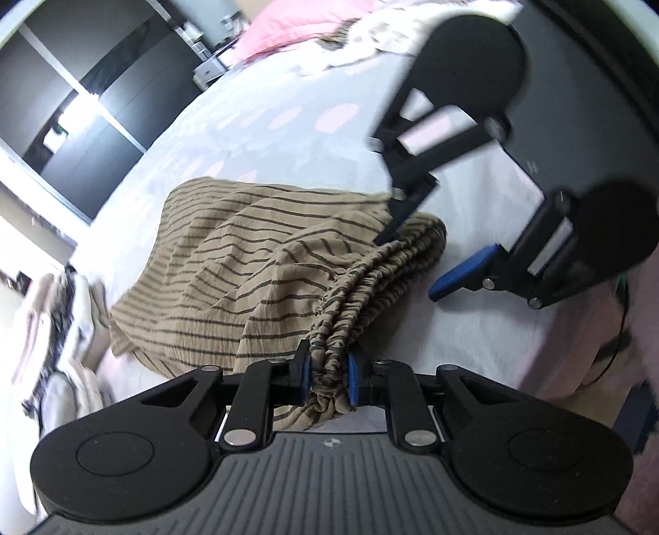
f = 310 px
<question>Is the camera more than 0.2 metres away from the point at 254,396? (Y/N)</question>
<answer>N</answer>
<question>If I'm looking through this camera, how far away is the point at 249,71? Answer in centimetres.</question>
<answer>100.1 centimetres</answer>
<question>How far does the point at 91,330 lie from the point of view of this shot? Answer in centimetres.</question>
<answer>40.0 centimetres</answer>
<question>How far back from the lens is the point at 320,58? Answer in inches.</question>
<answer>21.5 inches</answer>
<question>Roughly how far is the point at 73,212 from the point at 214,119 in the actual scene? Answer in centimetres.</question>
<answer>184.5 centimetres</answer>
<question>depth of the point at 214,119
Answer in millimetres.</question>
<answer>795 millimetres</answer>
